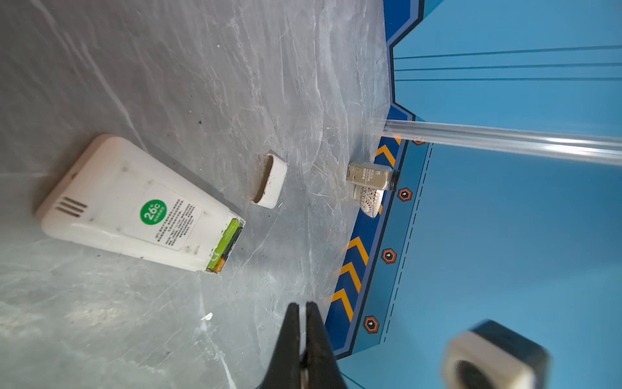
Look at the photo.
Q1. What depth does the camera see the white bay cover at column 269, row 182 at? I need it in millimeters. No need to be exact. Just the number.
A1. 232

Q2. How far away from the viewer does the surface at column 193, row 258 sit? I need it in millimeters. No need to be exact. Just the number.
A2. 165

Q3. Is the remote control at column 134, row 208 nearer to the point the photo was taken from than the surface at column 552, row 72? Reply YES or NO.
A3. YES

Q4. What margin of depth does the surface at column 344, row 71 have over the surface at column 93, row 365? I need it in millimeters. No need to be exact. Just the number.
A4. 223

